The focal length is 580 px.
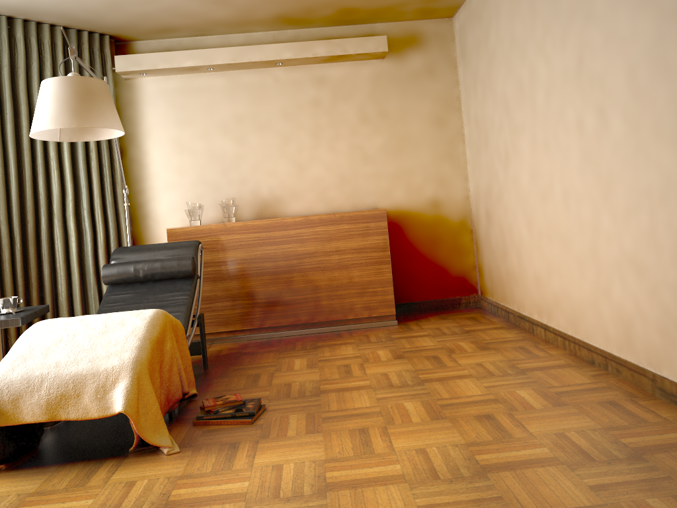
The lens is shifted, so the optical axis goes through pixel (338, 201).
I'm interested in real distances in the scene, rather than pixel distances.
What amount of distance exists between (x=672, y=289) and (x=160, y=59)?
389 centimetres

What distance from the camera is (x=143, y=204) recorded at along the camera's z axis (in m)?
4.83

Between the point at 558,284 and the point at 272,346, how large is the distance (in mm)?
1962

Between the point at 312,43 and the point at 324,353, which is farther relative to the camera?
the point at 312,43

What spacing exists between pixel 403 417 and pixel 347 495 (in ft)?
2.28

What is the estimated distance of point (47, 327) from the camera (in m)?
2.63

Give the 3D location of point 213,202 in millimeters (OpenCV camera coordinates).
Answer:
(-1037, 11, 4860)

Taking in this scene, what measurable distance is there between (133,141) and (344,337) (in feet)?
7.77

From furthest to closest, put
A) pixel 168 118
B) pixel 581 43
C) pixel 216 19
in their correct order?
pixel 168 118
pixel 216 19
pixel 581 43

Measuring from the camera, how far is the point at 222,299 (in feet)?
14.4

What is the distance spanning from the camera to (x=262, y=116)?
193 inches

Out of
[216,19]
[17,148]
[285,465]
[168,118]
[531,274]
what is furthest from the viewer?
[168,118]

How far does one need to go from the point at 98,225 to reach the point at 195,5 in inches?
70.6

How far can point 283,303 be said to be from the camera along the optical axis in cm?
443

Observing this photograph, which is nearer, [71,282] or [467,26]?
[71,282]

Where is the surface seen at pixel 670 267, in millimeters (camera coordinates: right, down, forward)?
(1300, 259, 2290)

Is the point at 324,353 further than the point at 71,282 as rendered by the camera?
No

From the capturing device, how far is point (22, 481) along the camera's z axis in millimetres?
2165

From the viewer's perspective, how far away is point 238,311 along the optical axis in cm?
441

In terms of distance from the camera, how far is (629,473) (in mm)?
1807

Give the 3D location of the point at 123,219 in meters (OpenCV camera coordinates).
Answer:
(-1.68, 0.15, 4.58)

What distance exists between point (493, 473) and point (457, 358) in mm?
1477

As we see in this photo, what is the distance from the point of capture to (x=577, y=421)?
226 cm
